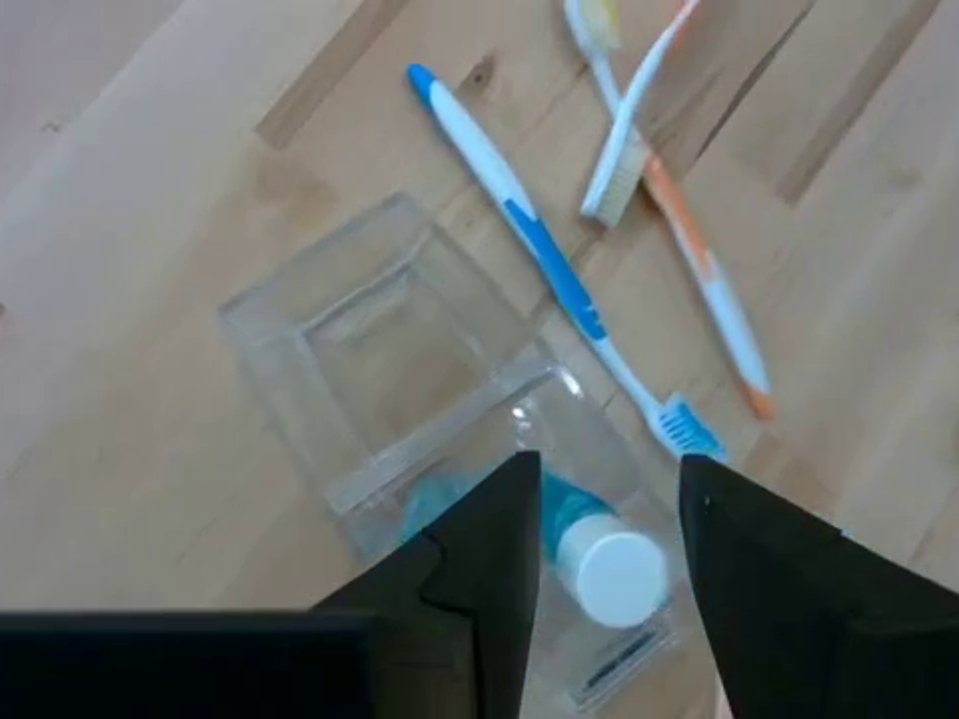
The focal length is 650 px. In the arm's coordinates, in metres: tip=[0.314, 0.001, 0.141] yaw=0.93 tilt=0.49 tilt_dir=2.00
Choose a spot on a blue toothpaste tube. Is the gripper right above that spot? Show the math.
Blue toothpaste tube: pixel (612, 566)
Going straight down, the gripper lands at: (494, 444)
Offset right in the picture ~ 0.013 m
Offset up in the picture ~ -0.024 m
Picture right, in the arm's axes = (cos(yaw), sin(yaw)) = (cos(0.93), sin(0.93)) = (0.598, 0.802)
Picture up, in the arm's axes = (-sin(yaw), cos(yaw)) = (-0.802, 0.598)
Move = offset right * picture right + offset up * picture up = 0.013 * (0.598, 0.802) + (-0.024) * (-0.802, 0.598) = (0.027, -0.004) m
Goal = tip + move = (0.314, 0.001) + (0.027, -0.004) = (0.341, -0.003) m
Length of the move = sqrt(0.027**2 + (-0.004)**2) = 0.027 m
Lined up (within 0.02 m)? 0.027 >= 0.02, so no
